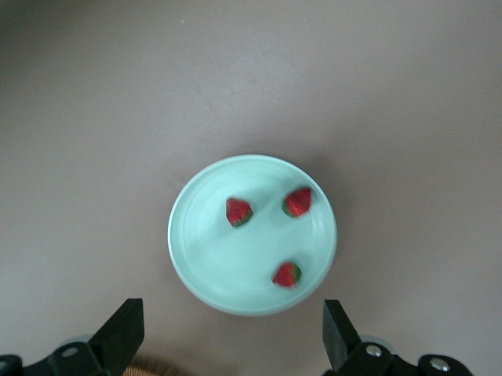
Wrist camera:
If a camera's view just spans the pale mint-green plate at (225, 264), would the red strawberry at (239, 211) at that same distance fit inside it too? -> yes
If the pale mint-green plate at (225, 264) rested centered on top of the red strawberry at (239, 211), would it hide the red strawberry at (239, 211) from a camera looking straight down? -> yes
